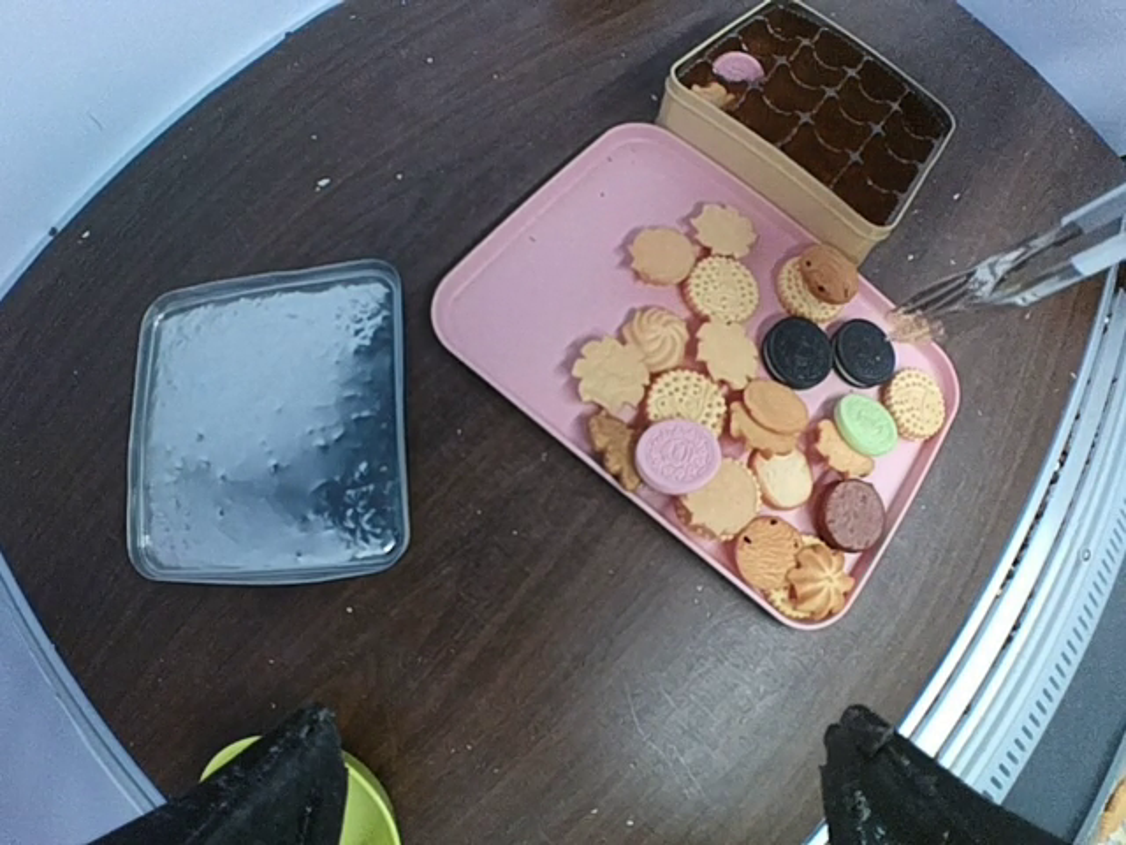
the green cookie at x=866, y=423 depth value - 13.1 inches.
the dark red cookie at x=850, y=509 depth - 12.6 inches.
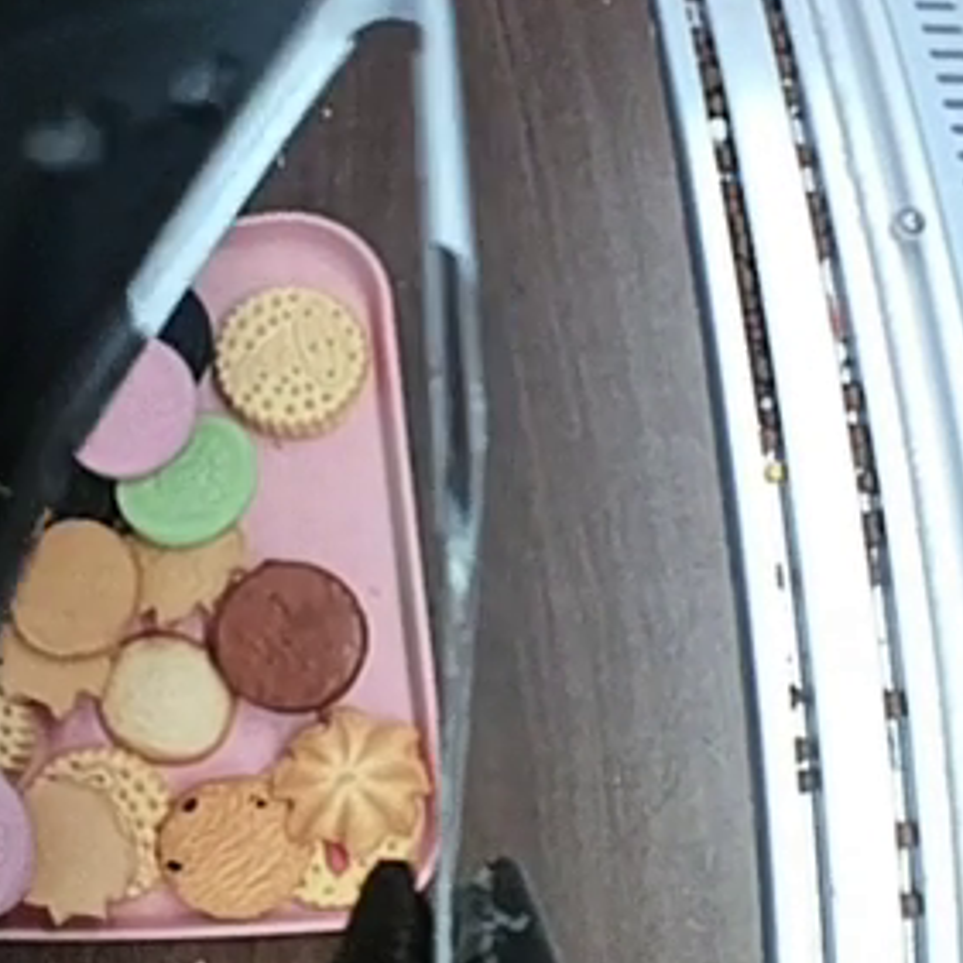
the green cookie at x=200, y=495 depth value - 13.0 inches.
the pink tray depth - 13.6 inches.
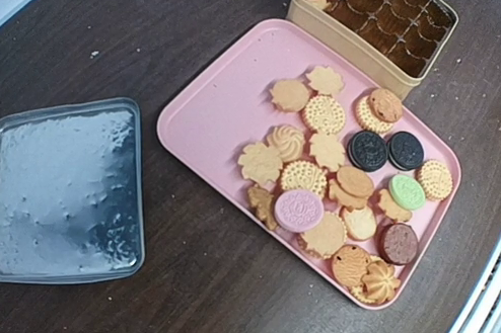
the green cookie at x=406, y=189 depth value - 13.1 inches.
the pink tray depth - 13.9 inches.
